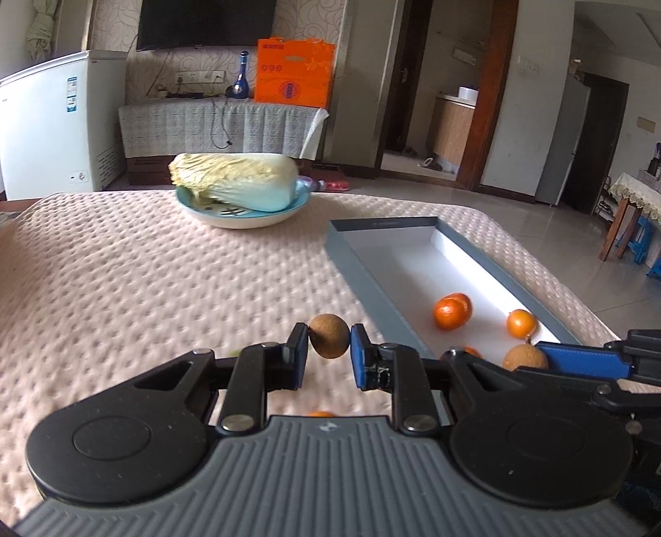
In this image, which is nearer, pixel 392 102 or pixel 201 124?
pixel 201 124

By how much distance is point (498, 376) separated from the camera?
3.04 inches

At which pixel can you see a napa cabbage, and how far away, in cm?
[236, 179], 40.2 cm

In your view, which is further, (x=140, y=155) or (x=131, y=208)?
(x=140, y=155)

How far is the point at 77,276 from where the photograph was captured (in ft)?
0.87

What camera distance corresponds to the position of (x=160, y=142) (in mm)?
1496

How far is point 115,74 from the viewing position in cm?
128.5

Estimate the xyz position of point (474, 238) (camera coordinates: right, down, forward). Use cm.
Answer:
(25.0, -3.5, 49.1)

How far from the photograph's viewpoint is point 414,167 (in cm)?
280.9

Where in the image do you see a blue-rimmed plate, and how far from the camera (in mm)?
(243, 217), 368 mm

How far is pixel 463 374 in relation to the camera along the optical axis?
81 mm

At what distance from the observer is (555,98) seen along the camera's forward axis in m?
2.05

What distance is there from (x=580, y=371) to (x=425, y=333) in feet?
0.57

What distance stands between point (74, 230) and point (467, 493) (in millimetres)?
502

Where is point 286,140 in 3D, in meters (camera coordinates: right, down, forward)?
(-0.243, -0.668, 1.639)

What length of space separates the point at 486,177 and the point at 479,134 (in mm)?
397

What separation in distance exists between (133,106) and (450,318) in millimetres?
1879

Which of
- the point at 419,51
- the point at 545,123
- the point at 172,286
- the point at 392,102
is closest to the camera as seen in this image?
the point at 172,286

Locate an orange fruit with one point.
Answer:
[320,413]

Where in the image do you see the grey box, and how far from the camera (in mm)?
[372,296], 278 mm

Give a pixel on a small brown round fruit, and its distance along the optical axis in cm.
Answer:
(329,341), 14.6 cm

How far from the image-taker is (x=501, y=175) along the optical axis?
2.47 metres
